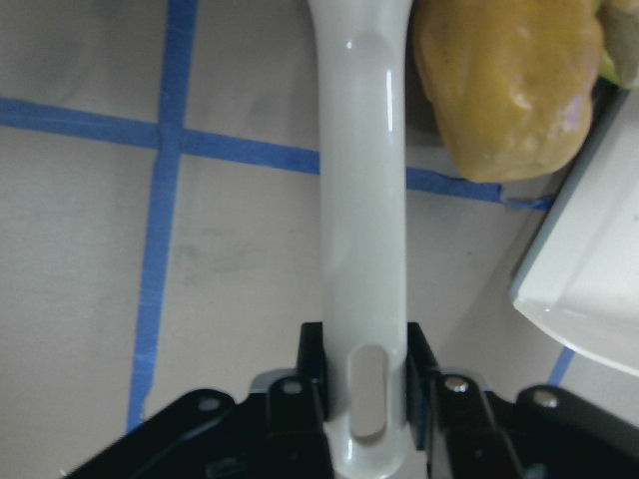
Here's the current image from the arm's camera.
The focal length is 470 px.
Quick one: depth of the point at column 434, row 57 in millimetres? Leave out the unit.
169

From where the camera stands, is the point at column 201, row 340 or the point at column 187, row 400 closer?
point at column 187, row 400

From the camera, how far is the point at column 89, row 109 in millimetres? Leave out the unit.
173

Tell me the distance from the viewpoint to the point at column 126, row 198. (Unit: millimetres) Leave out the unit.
189

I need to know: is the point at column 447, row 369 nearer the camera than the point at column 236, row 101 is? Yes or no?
yes

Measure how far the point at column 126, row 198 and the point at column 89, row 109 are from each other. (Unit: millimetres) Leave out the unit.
36

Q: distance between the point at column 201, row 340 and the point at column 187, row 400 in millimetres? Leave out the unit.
122

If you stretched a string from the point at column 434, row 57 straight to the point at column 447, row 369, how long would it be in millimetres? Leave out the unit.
111

